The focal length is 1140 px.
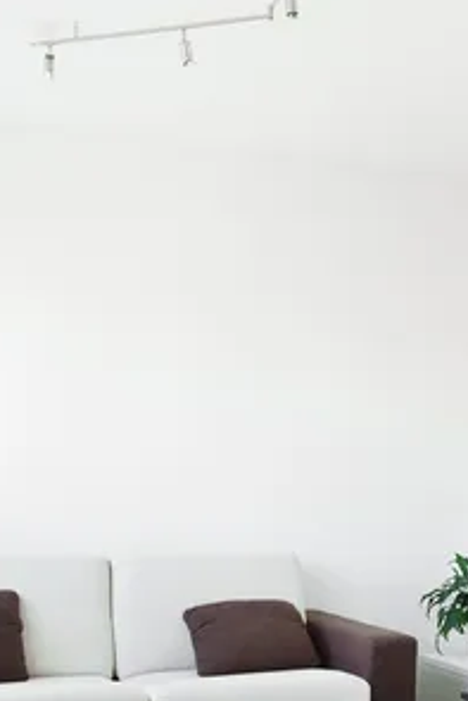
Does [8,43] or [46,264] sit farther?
[46,264]

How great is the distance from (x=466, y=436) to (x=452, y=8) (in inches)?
90.9

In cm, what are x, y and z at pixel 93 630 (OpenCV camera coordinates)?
(-56, 112, 450)

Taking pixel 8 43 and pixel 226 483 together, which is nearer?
pixel 8 43

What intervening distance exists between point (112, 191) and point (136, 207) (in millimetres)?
124

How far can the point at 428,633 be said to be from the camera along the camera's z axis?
528cm

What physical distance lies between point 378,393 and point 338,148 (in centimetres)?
113

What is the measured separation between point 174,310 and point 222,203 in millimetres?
547

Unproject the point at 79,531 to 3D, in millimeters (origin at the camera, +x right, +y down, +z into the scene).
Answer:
(-661, 773, 4861)

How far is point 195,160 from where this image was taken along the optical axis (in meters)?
5.27

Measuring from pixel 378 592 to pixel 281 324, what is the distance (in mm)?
1326

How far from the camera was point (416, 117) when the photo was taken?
15.7 ft

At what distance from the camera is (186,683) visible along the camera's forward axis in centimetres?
402

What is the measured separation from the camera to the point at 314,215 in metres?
5.40

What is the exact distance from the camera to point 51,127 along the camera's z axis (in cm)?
503

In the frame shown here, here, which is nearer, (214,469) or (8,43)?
(8,43)

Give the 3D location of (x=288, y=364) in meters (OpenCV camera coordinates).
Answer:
(0.25, 0.07, 5.25)

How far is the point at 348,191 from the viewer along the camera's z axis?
5.46 meters

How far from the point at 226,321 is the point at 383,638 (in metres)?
1.69

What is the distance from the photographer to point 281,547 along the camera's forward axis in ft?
16.8

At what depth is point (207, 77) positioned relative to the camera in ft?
14.4
